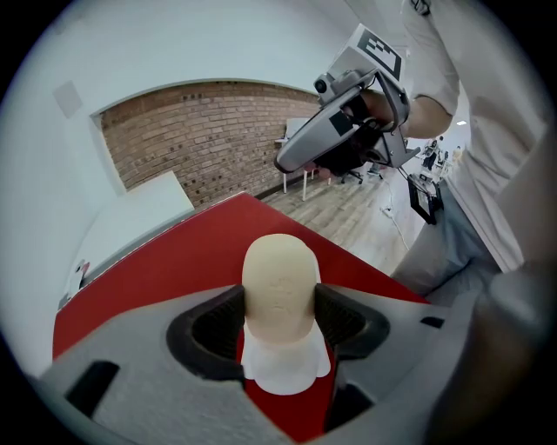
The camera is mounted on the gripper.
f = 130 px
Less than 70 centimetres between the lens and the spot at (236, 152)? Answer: No.
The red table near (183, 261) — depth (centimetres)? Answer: It's 22 centimetres away.
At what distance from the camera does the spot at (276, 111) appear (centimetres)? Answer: 143 centimetres or so.
